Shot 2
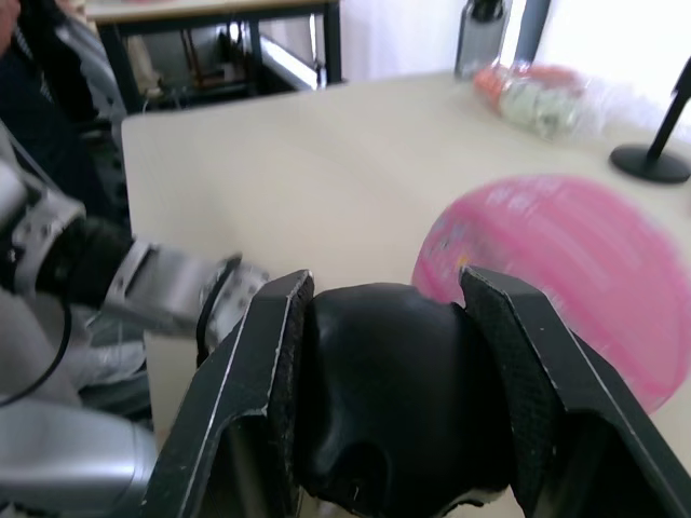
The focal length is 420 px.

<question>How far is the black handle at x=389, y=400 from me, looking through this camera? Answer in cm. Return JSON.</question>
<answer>{"answer_cm": 6.9}</answer>
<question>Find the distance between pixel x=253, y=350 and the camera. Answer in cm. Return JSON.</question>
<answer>{"answer_cm": 6.6}</answer>
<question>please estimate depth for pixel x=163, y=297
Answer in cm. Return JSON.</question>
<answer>{"answer_cm": 30.2}</answer>
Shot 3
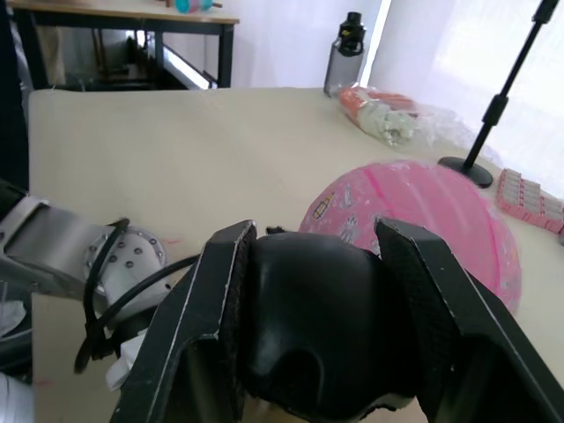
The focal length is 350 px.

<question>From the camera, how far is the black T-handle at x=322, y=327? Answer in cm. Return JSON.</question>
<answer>{"answer_cm": 6.6}</answer>
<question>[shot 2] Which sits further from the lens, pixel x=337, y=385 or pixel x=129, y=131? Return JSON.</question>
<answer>{"answer": "pixel x=129, y=131"}</answer>
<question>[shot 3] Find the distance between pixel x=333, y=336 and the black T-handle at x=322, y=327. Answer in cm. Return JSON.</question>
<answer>{"answer_cm": 0.3}</answer>
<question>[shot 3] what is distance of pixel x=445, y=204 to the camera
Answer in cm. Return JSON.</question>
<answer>{"answer_cm": 24.3}</answer>
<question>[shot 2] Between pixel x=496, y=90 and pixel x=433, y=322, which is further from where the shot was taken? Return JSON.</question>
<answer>{"answer": "pixel x=496, y=90"}</answer>
